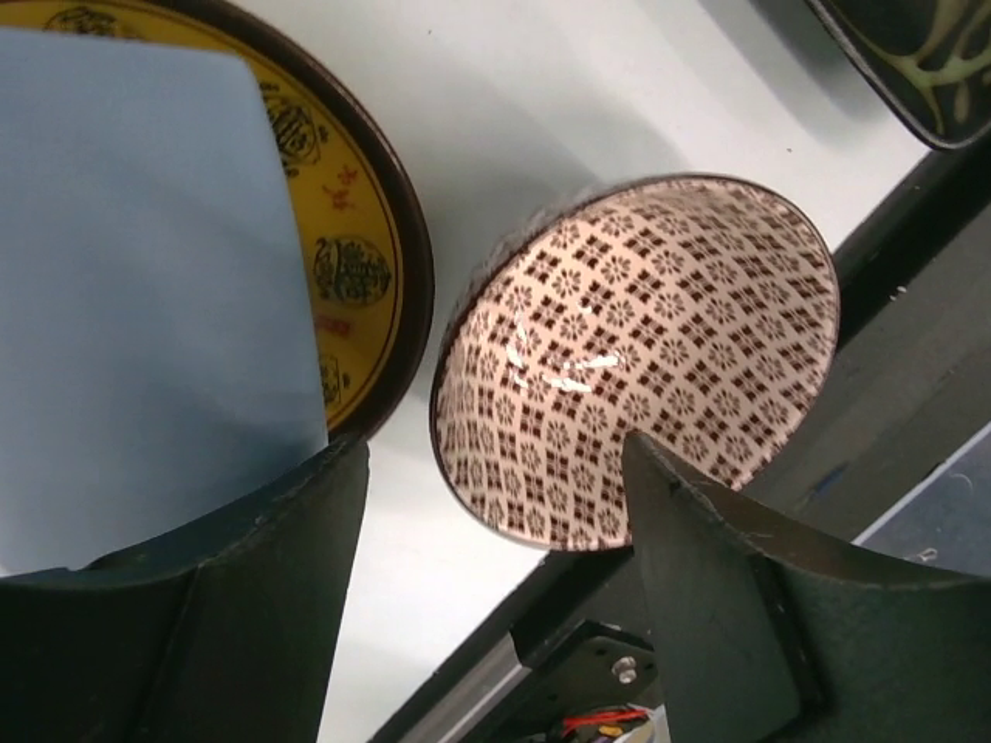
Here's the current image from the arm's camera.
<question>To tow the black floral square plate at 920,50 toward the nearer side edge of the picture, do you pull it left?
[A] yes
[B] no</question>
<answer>[B] no</answer>
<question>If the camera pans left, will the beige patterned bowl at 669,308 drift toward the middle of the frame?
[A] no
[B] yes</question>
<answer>[A] no</answer>
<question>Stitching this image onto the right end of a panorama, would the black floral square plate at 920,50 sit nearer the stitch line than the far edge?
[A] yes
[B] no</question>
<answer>[B] no</answer>
